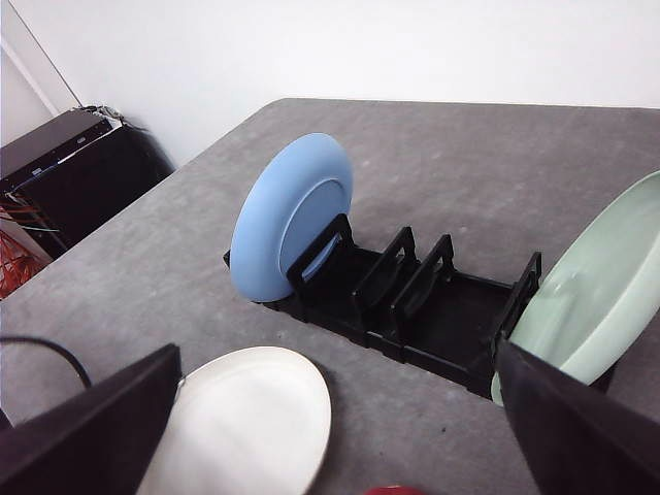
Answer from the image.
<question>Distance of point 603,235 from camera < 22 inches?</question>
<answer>Yes.</answer>
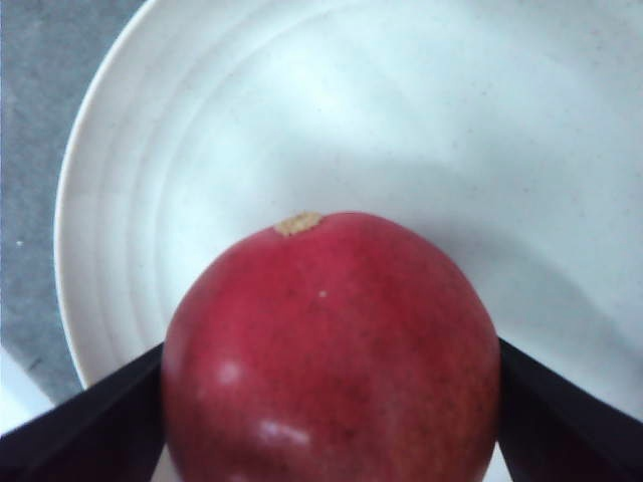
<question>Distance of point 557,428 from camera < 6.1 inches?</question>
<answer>Yes.</answer>
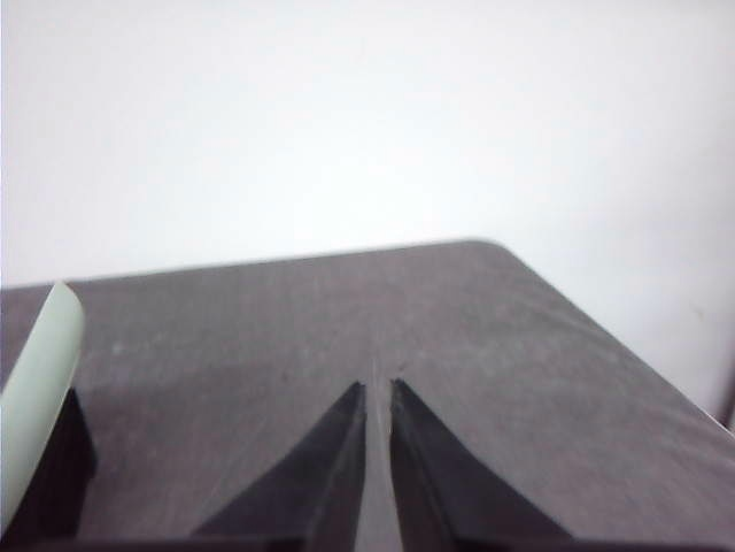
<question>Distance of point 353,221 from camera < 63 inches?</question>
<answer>Yes.</answer>
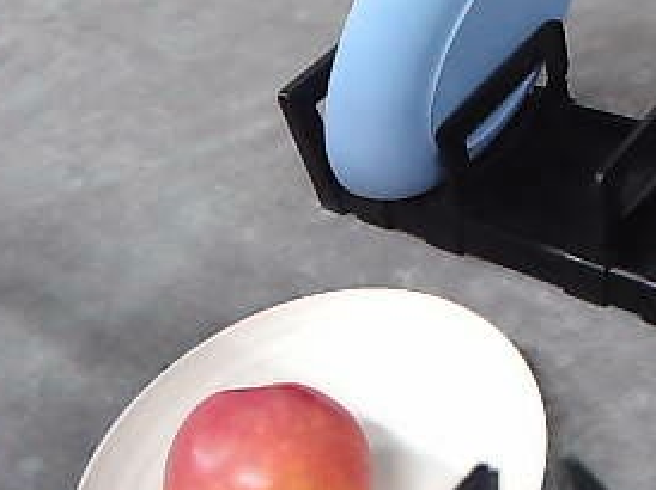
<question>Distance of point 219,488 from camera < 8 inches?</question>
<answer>No.</answer>
